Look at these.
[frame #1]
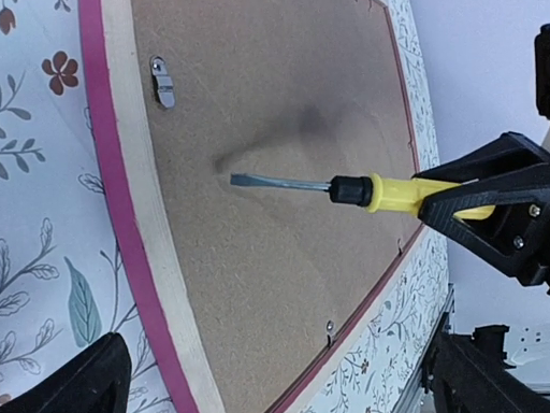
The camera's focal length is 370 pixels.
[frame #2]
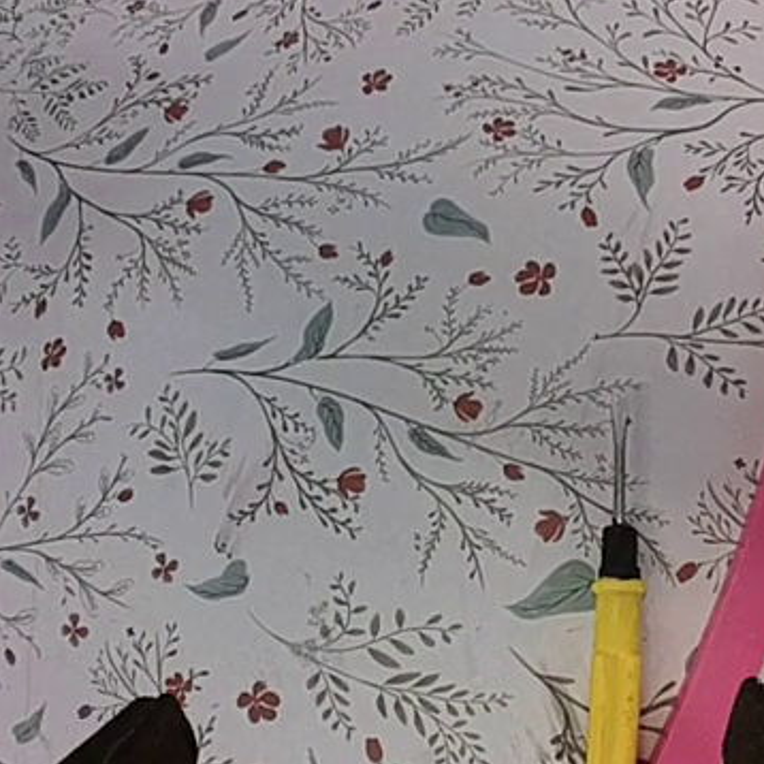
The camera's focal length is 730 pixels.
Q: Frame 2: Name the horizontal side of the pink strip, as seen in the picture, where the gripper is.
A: left
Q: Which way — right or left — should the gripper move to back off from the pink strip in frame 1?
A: right
